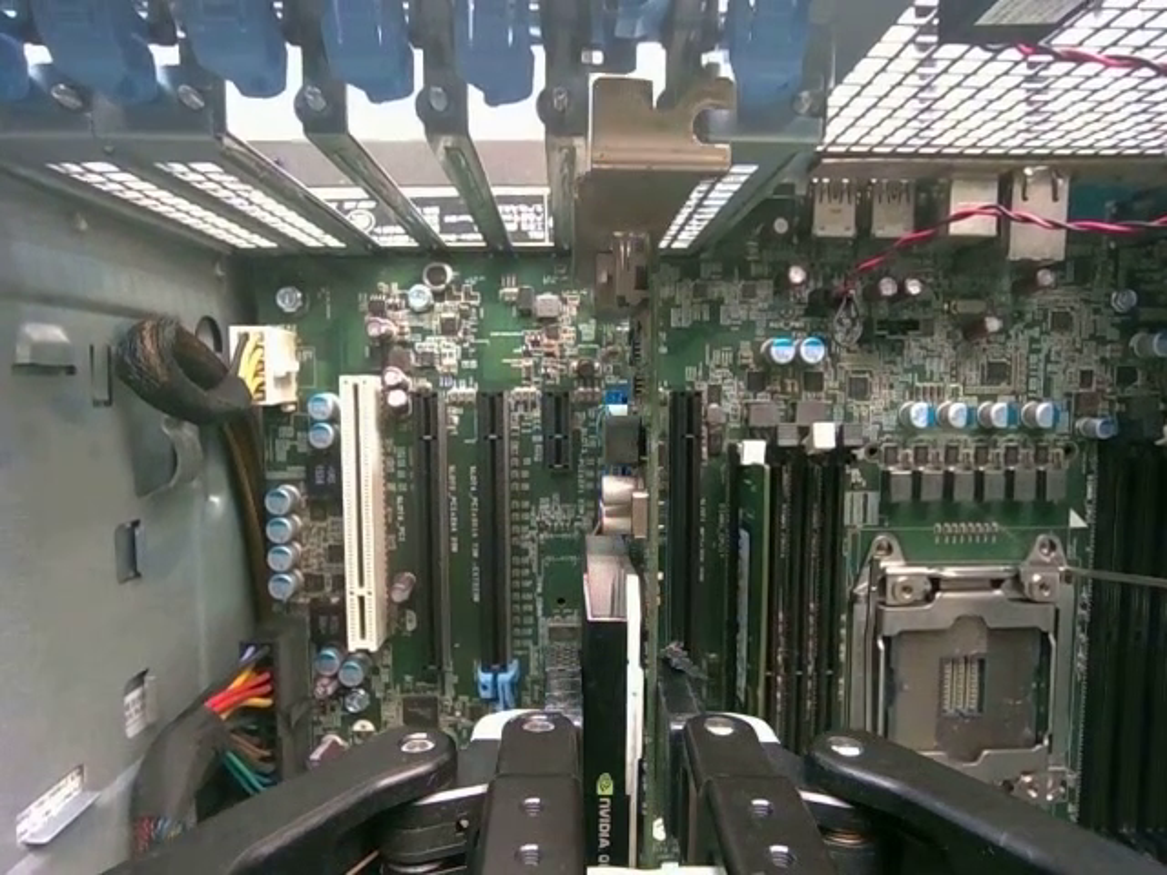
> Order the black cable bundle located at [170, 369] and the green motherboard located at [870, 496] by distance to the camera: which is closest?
The black cable bundle.
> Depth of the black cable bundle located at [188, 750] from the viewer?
0.178 m.
